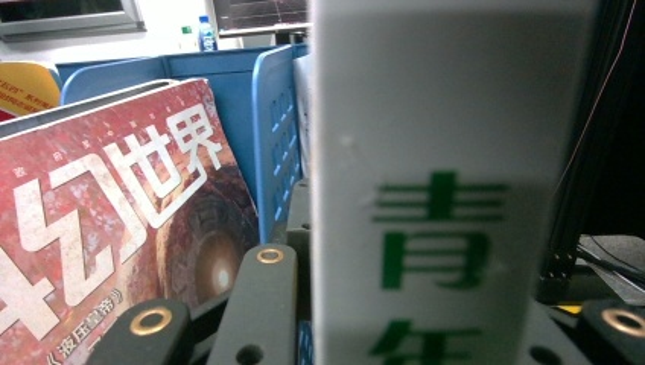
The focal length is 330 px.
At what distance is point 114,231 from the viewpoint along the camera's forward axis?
0.12 metres

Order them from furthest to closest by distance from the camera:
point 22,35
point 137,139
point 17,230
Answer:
point 22,35 → point 137,139 → point 17,230

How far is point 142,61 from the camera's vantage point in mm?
185

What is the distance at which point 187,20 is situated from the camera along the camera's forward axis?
4.334 ft

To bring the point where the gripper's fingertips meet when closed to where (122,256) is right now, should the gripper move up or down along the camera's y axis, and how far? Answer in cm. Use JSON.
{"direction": "down", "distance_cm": 2.1}

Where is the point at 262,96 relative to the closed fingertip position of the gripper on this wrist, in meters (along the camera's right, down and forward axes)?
(-0.032, -0.041, 0.019)

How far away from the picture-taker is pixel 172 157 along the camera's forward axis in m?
0.17

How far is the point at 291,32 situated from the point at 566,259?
1.49 metres

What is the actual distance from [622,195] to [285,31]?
1.47 metres

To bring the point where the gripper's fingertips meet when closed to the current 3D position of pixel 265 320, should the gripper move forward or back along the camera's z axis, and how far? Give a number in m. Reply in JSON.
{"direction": "back", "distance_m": 0.055}

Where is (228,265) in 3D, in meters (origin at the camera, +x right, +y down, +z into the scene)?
(-0.054, 0.048, 0.193)

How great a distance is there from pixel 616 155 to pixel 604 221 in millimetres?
258

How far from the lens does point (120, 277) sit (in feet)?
0.40

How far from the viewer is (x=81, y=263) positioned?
10.8 centimetres

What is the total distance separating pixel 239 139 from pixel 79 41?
1482 mm

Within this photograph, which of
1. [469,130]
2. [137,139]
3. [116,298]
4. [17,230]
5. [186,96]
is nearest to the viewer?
[469,130]

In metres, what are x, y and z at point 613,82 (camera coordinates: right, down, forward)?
(0.785, -0.267, 0.881)

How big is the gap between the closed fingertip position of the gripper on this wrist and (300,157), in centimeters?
8.7

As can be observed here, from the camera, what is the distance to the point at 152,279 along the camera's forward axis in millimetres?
136

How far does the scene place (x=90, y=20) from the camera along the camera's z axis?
4.082 ft

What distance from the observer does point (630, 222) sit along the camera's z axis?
106.7 cm

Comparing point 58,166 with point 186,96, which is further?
point 186,96

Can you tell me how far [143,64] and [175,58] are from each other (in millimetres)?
24

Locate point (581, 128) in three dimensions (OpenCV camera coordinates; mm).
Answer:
(755, -156, 950)

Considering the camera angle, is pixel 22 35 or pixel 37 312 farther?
pixel 22 35

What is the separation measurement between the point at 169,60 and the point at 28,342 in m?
0.17

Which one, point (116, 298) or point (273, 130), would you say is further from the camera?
point (273, 130)
